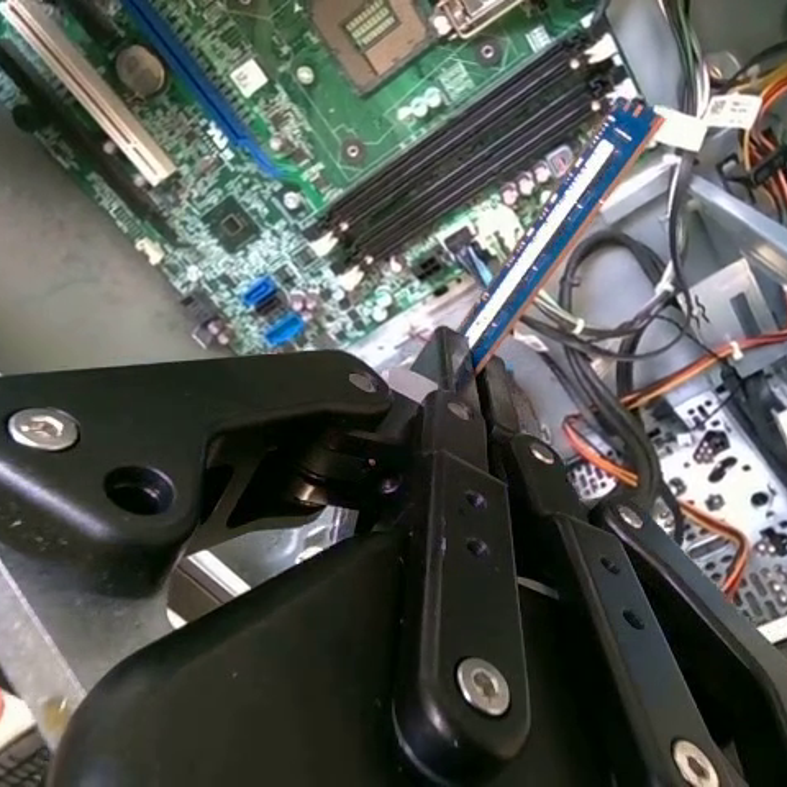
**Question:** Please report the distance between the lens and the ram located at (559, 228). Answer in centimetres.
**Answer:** roughly 15.2 centimetres

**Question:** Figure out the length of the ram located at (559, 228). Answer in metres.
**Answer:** roughly 0.068 metres

